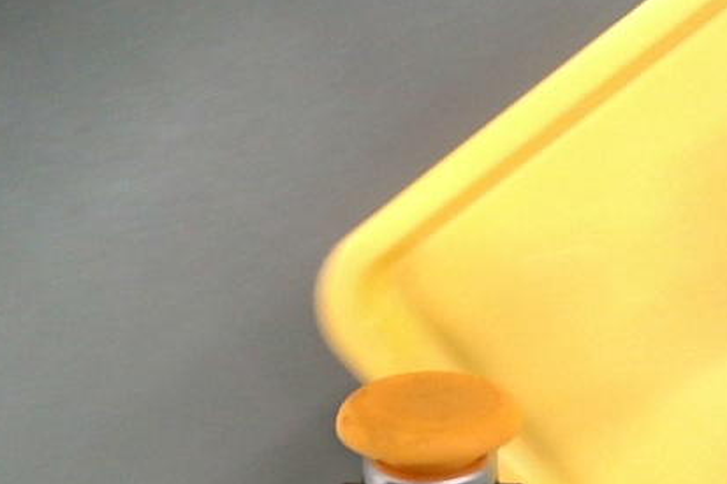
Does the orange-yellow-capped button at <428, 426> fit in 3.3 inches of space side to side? yes
